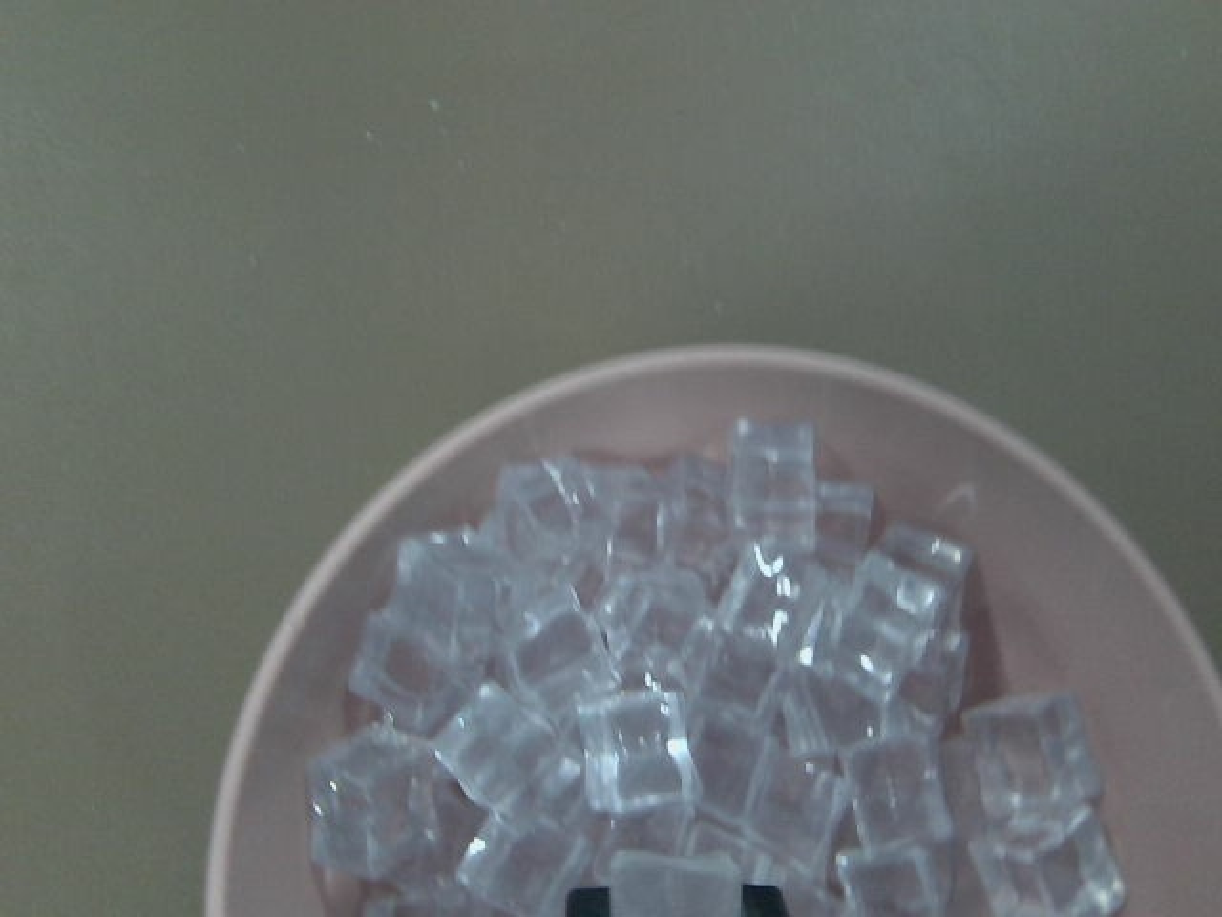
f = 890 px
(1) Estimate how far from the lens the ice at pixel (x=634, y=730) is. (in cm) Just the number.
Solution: 20.6
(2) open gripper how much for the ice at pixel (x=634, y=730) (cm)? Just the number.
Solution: 2.4
